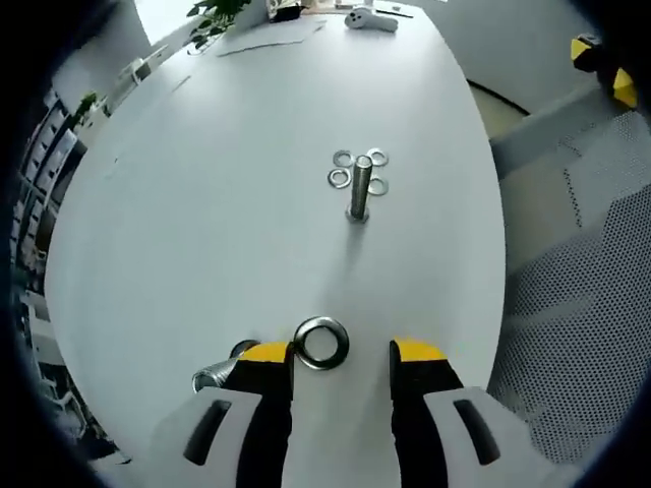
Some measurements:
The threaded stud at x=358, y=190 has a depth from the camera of 117 mm.
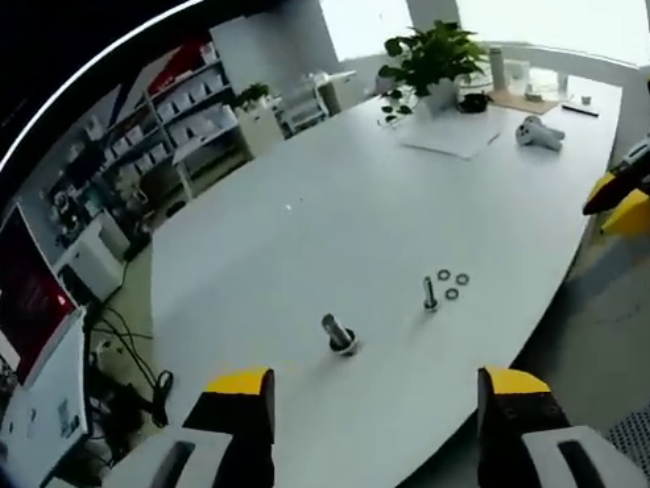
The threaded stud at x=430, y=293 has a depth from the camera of 321 mm.
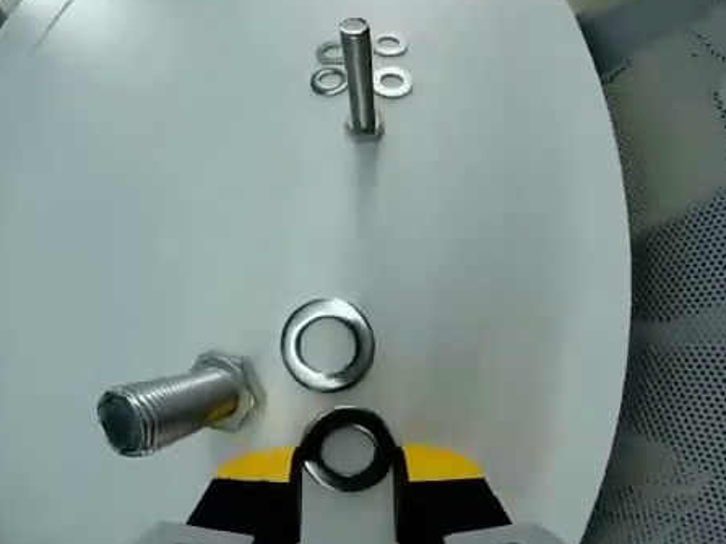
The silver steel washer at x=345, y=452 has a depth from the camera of 120 mm.
